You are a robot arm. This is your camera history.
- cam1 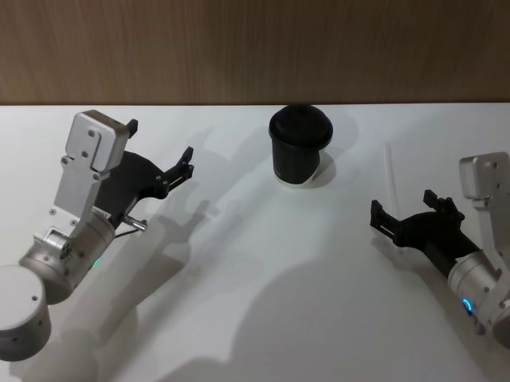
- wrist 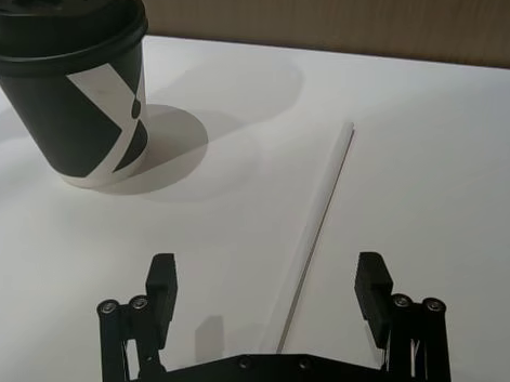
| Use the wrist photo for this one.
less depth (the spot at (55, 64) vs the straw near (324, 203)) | the spot at (55, 64) |
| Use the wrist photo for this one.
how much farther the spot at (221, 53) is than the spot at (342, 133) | 7.2 cm |
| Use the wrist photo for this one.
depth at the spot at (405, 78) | 36.0 cm |
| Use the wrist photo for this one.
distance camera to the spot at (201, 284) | 22.4 cm |
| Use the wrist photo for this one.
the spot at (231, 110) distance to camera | 32.6 cm |
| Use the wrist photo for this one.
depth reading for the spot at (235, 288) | 22.4 cm |
